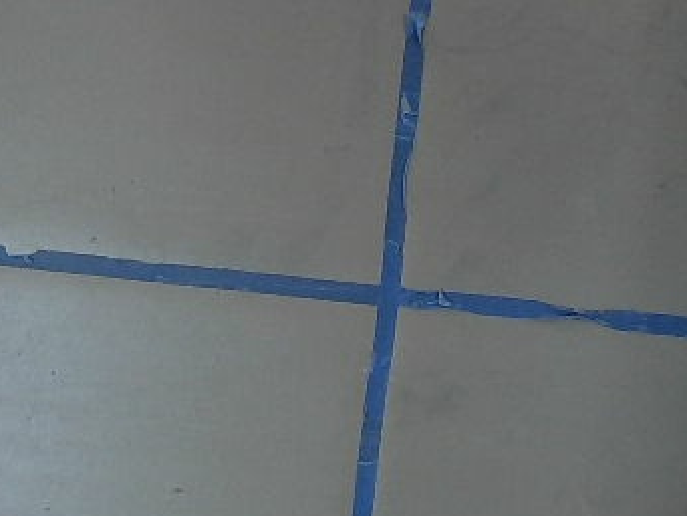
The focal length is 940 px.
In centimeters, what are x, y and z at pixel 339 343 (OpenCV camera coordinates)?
(-0.2, 4.2, 46.3)

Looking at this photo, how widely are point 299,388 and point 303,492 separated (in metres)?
0.05

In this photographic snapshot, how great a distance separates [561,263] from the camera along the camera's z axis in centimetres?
46.3

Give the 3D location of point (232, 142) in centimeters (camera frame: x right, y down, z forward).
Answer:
(-5.4, -5.6, 45.3)

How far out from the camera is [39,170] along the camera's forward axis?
45.1 centimetres

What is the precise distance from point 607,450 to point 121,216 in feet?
0.87

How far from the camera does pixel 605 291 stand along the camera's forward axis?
0.47m

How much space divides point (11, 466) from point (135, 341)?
9.2 centimetres

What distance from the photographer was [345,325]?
0.46m

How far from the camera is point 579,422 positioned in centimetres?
47.0

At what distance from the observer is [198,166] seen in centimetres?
45.3

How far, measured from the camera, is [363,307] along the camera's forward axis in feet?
1.52

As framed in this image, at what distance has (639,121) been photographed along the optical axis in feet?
1.50

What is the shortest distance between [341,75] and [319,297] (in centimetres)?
10.7

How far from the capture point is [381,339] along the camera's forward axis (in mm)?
464

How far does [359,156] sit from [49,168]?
151 mm

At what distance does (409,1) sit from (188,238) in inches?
6.10

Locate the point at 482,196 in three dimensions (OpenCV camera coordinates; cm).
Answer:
(6.7, -3.0, 45.9)
